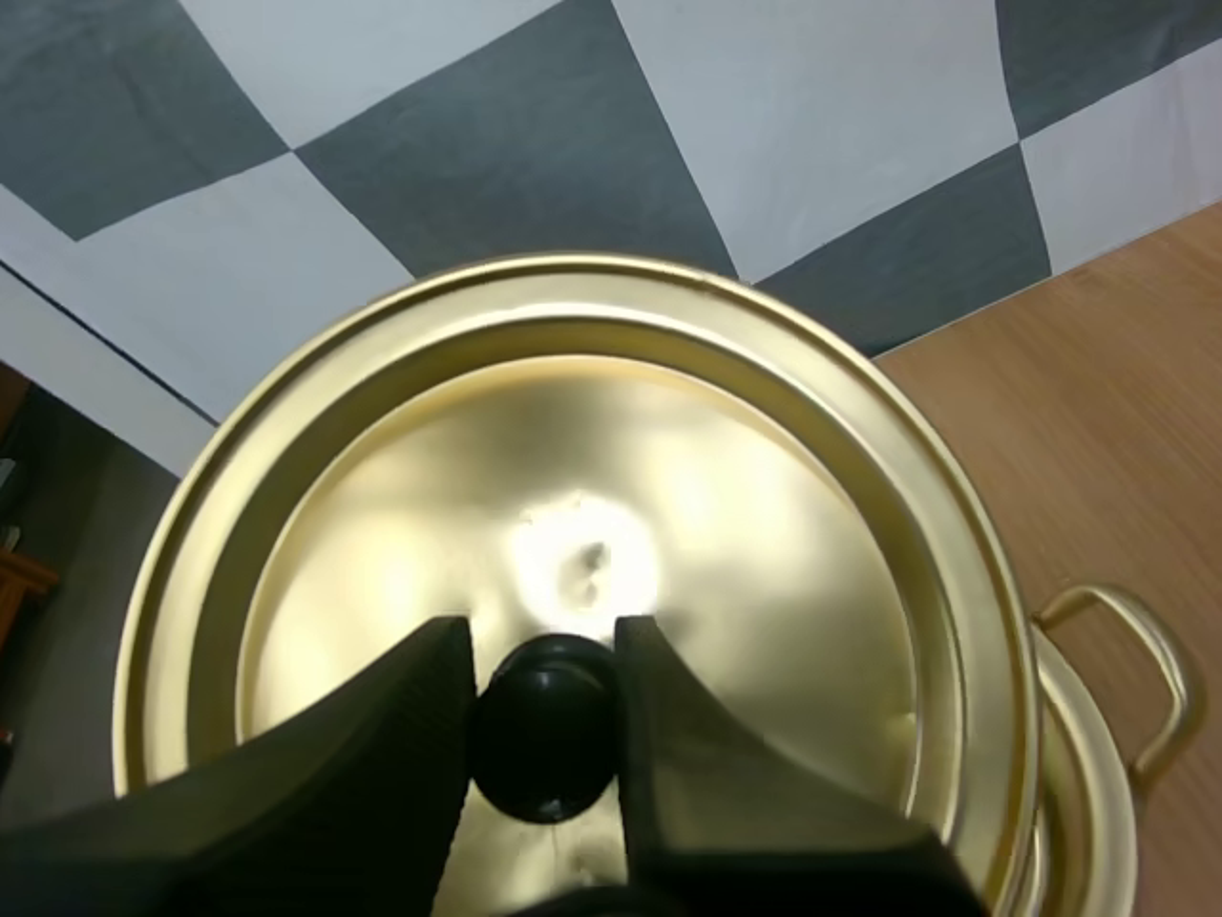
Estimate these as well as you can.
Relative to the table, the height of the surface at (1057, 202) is 34 mm.
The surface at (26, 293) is 238 mm above the table.
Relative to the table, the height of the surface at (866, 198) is 85 mm.
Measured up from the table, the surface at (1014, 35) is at 123 mm.
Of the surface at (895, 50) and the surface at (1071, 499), the surface at (1071, 499) is lower.
